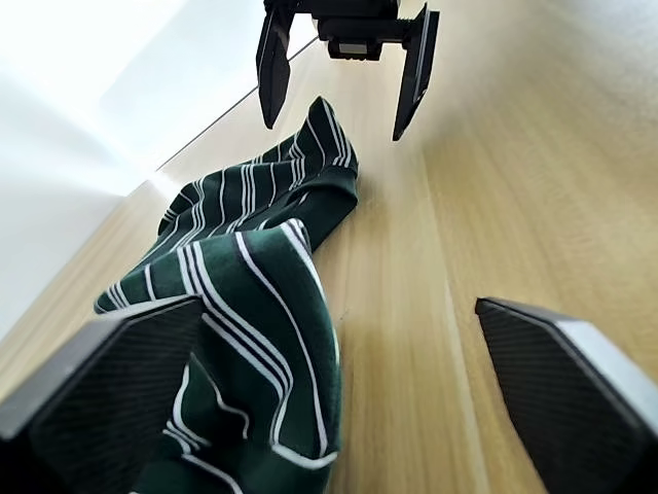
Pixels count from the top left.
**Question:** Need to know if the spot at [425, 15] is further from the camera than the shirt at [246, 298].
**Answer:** yep

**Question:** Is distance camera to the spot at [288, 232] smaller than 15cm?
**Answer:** yep

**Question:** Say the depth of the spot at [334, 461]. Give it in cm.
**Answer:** roughly 10.3cm

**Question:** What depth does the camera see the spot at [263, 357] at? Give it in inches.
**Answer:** roughly 4.2in

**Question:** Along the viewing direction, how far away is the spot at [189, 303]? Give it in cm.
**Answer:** roughly 9.1cm

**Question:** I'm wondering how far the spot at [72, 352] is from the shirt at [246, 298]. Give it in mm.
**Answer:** roughly 51mm

